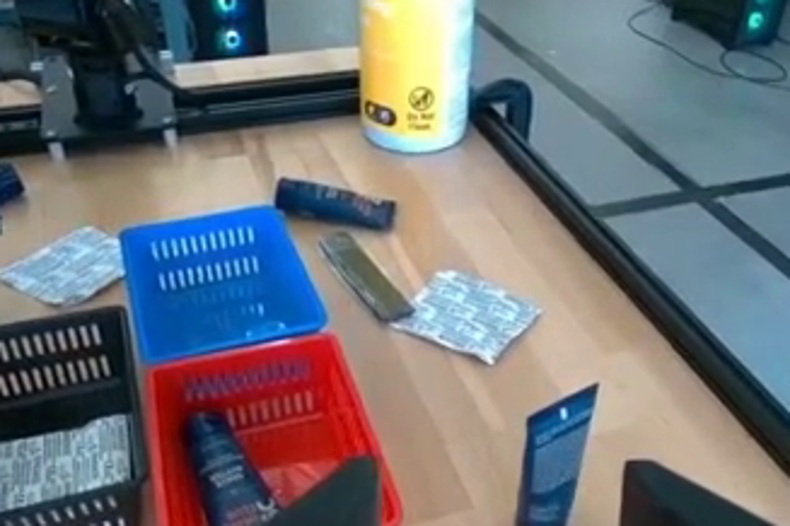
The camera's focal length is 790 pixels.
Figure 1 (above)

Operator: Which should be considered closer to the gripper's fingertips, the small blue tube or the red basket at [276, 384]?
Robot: The small blue tube
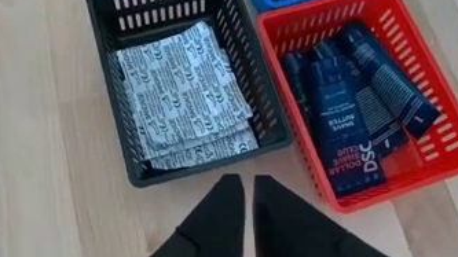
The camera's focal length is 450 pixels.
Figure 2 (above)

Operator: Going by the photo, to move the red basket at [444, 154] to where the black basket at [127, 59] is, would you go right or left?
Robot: Left
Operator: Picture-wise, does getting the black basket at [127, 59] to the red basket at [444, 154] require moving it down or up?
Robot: Down
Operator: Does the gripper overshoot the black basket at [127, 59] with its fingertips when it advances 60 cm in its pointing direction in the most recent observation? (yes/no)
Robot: Yes
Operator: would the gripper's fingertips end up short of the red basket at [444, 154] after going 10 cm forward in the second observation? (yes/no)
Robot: Yes
